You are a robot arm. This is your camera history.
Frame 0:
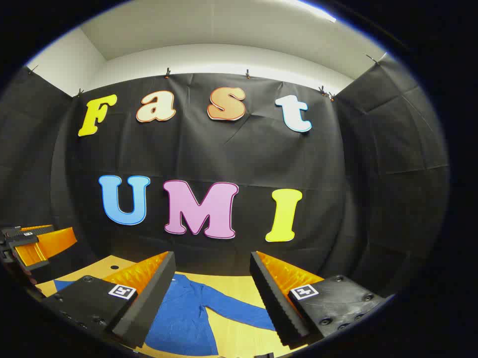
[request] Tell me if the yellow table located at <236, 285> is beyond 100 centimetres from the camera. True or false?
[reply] False.
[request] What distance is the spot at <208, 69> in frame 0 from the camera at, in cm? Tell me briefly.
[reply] It's about 72.9 centimetres away.
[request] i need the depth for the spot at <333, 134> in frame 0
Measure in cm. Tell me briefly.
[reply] Depth: 77.4 centimetres.
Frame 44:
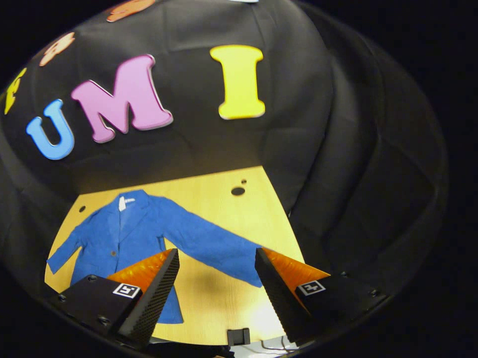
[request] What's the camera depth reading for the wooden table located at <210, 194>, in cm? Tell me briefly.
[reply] 62.0 centimetres, roughly.
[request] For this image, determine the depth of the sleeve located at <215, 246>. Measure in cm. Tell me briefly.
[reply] 43.3 centimetres from the camera.
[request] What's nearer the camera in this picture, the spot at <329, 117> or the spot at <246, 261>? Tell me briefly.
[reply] The spot at <246, 261> is nearer.
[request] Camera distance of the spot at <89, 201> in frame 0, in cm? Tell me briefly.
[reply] Maybe 62.2 centimetres.
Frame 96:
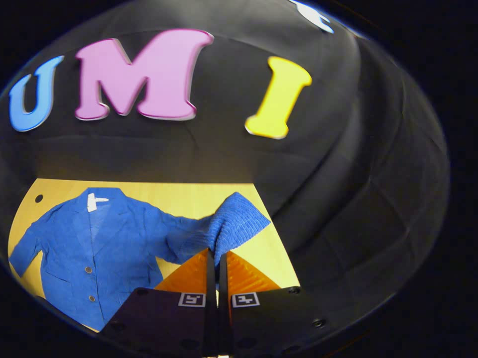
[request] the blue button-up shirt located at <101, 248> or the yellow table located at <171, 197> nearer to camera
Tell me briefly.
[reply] The nearer one is the blue button-up shirt.
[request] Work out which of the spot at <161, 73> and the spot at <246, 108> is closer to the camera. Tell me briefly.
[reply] That's the spot at <161, 73>.
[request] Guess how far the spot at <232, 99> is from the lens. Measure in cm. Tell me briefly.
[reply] About 37.3 centimetres from the camera.
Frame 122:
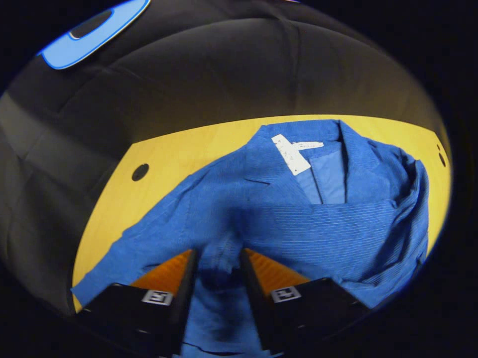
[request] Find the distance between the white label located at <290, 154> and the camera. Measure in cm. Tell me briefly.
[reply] Estimated at 24.2 centimetres.
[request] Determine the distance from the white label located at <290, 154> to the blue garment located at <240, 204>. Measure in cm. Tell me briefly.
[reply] approx 12.0 centimetres
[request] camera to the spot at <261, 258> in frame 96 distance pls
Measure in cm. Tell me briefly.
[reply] 44.1 centimetres.
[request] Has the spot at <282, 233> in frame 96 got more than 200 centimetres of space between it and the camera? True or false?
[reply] False.
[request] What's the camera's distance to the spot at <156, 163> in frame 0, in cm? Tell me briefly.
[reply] Around 68.6 centimetres.
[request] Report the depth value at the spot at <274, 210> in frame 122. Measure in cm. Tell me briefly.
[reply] Its depth is about 18.9 centimetres.
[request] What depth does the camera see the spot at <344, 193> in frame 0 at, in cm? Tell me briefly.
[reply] 77.3 centimetres, roughly.
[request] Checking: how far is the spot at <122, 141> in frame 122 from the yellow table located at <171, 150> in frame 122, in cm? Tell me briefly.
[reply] About 22.3 centimetres.
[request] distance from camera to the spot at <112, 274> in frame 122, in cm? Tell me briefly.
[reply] 15.8 centimetres.
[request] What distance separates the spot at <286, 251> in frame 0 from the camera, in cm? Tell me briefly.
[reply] Looks like 75.2 centimetres.
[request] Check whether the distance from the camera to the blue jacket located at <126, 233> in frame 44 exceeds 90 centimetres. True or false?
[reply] False.
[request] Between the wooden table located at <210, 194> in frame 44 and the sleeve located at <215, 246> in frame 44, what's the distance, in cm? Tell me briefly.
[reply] It comes to 25.1 centimetres.
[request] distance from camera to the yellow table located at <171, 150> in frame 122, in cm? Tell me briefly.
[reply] 32.6 centimetres, roughly.
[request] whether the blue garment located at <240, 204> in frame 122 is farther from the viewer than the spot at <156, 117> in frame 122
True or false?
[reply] False.
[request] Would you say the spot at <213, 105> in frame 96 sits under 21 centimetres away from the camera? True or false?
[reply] False.
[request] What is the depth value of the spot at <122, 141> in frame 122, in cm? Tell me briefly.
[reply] Depth: 38.7 centimetres.
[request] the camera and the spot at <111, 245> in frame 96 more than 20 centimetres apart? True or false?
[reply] True.
